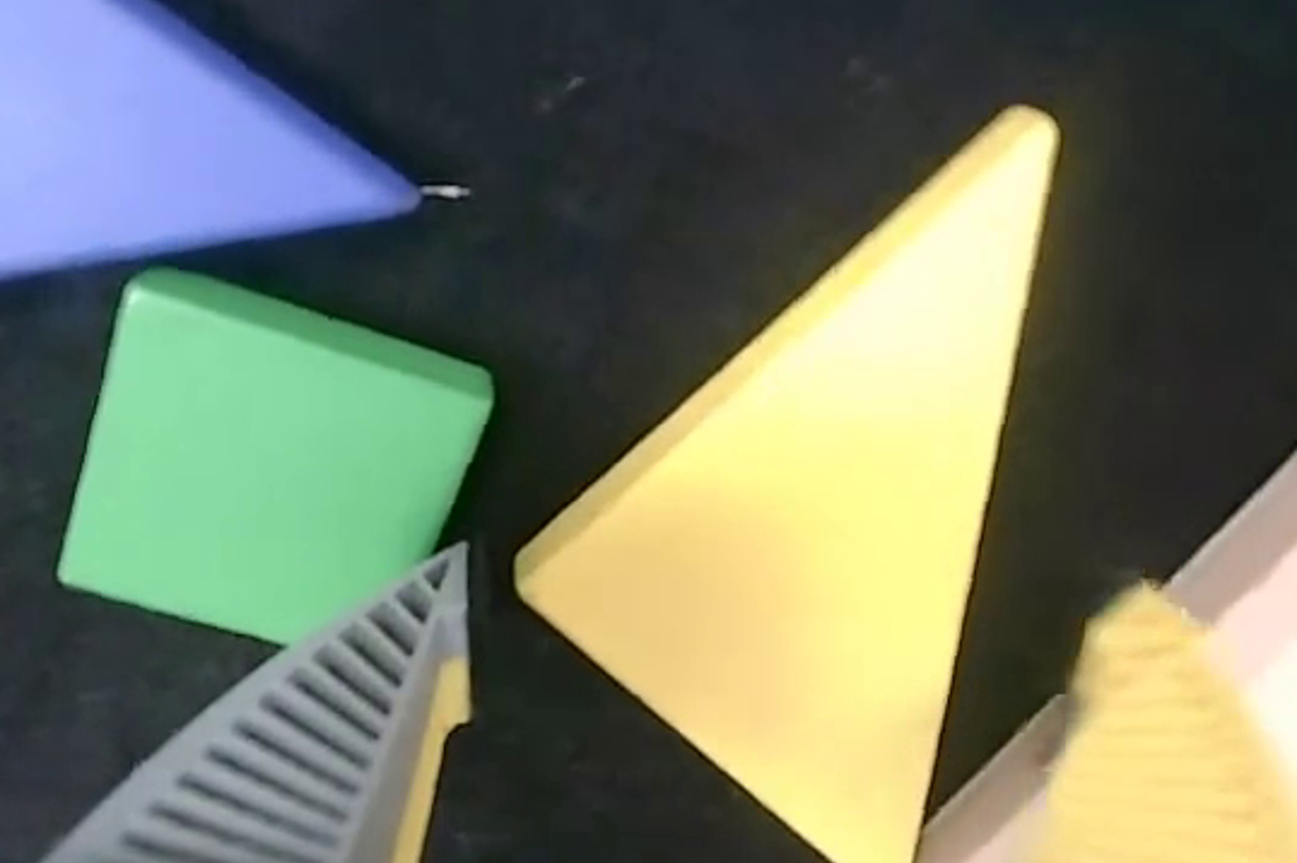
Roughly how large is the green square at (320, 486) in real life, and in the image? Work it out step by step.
True size: about 3.6 cm
Edge pixels: (94, 418), (443, 523)
Size in the image = sqrt((443 - 94)^2 + (523 - 418)^2) = 364 px
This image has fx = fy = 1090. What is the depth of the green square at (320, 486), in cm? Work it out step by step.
Depth = focal length * true size / size in the image = 1090 * 3.6 / 364 = 10.8 cm
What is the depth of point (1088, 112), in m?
0.11
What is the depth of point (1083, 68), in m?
0.10
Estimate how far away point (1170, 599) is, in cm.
12.6
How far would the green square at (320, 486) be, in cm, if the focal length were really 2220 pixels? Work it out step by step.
Depth = focal length * true size / size in the image = 2220 * 3.6 / 364 = 22.0 cm
